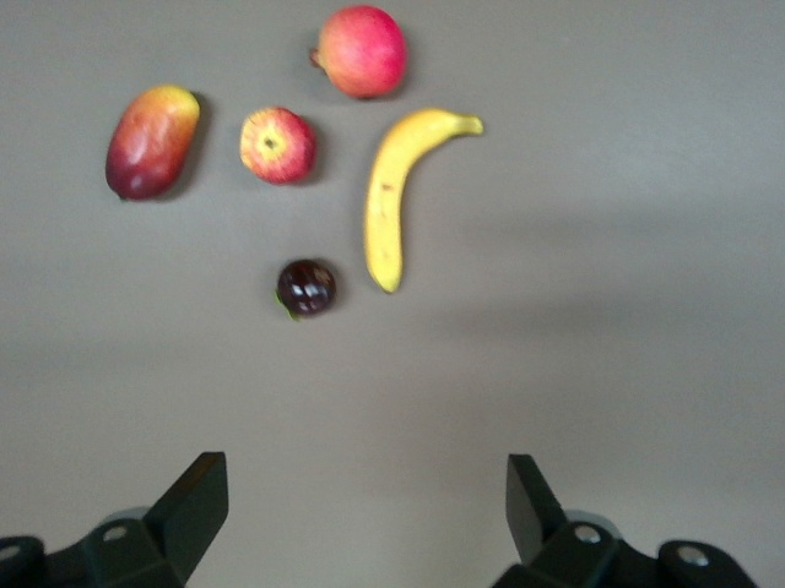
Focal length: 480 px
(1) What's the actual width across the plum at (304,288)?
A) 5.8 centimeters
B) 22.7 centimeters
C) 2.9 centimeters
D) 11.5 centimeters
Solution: A
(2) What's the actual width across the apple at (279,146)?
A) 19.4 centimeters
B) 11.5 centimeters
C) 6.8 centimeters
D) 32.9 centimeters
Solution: C
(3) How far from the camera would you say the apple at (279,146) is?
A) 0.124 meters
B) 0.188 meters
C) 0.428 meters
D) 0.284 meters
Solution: C
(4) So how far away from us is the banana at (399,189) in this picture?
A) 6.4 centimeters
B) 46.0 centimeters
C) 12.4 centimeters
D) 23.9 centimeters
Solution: B
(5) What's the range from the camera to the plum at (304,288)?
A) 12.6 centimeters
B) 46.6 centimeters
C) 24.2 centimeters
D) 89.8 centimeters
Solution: B
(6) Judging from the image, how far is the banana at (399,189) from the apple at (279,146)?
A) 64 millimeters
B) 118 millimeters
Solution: B
